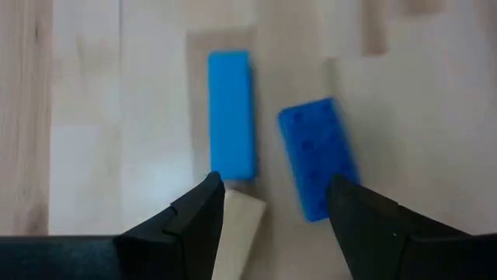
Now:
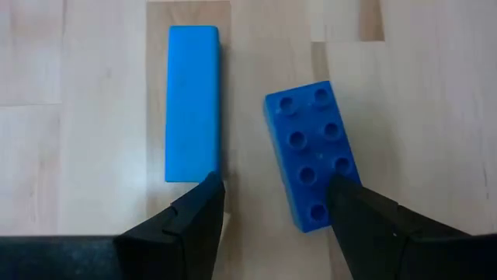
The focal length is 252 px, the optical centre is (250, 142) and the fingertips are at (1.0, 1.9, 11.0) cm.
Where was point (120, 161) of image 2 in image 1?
[171, 163]
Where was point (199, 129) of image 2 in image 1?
[237, 137]
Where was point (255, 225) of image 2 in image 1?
[284, 214]
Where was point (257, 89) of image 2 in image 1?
[281, 101]
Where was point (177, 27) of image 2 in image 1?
[216, 54]
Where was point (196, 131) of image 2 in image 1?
[234, 138]
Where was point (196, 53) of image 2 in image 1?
[232, 74]
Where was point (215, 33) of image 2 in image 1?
[245, 58]
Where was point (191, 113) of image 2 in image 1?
[230, 124]
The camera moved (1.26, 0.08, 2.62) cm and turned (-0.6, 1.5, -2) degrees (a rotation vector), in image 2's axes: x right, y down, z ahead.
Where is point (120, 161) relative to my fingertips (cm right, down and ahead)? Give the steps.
Same point in image 1: (171, 163)
Lens distortion: small
Corrected for the turn = (171, 163) rotated by (0.6, -1.5, 2) degrees = (163, 158)
Disparity in x = 163 - 120 = 43 px
Pixels from centre = 163 - 250 = -87 px
Depth = (focal length · move right - pixels from centre · move ahead) / disparity = (252 · 1.26 - (-87) · 2.62) / 43 = (317.52 - (-227.94)) / 43 = 545.46 / 43 = 12.7 cm
Right of the camera = (x - centre x) · depth / focal length = (120 - 250) · 12.7 / 252 = -6.6 cm
Down from the camera = (y - centre y) · depth / focal length = (161 - 142) · 12.7 / 252 = 1.0 cm
Offset = (right, down, depth) - fingertips = (-6.6, 1.0, 12.7) - (1.0, 1.9, 11.0) = (-7.6, -0.9, 1.7) cm
Between the fingers? no
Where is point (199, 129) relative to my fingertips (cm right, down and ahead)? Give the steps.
Same point in image 1: (237, 137)
Lens distortion: small
Corrected for the turn = (237, 137) rotated by (0.6, -1.5, 2) degrees = (231, 134)
Disparity in x = 231 - 199 = 32 px
Pixels from centre = 231 - 250 = -19 px
Depth = (focal length · move right - pixels from centre · move ahead) / disparity = (252 · 1.26 - (-19) · 2.62) / 32 = (317.52 - (-49.78)) / 32 = 367.3 / 32 = 11.5 cm
Right of the camera = (x - centre x) · depth / focal length = (199 - 250) · 11.5 / 252 = -2.3 cm
Down from the camera = (y - centre y) · depth / focal length = (129 - 142) · 11.5 / 252 = -0.6 cm
Offset = (right, down, depth) - fingertips = (-2.3, -0.6, 11.5) - (1.0, 1.9, 11.0) = (-3.3, -2.5, 0.5) cm
Between the fingers? no
